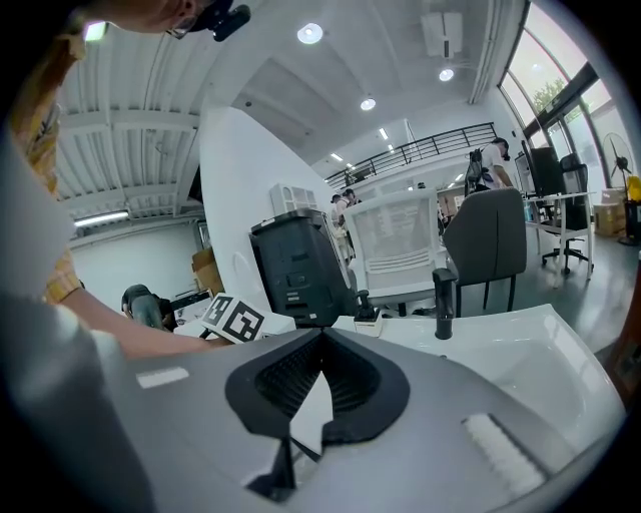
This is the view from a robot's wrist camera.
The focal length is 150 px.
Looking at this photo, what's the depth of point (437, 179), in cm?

~422.6 cm.

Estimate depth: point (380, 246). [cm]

~73.0 cm.

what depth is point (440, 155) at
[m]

~3.622 m.

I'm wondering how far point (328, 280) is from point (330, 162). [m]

~6.515 m.

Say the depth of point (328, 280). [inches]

~41.9 in.

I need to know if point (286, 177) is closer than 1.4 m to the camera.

No.

